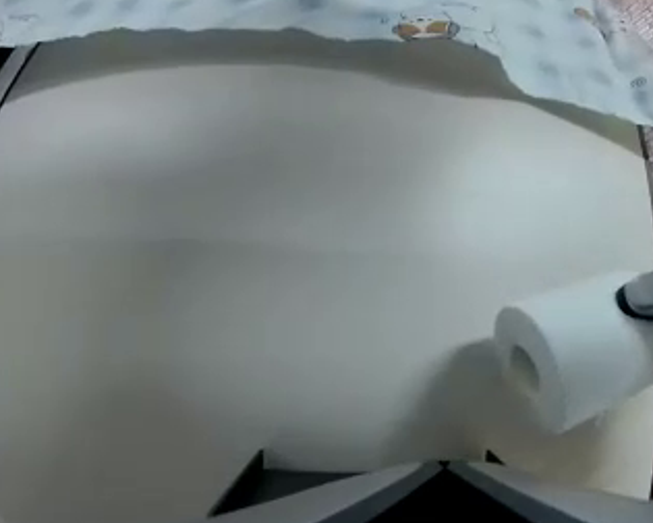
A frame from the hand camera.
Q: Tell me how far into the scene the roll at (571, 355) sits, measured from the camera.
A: 127 mm.
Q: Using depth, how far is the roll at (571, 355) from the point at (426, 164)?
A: 205 mm.
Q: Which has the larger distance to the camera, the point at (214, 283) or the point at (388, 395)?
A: The point at (214, 283).
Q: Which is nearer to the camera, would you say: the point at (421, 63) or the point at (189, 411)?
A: The point at (189, 411).
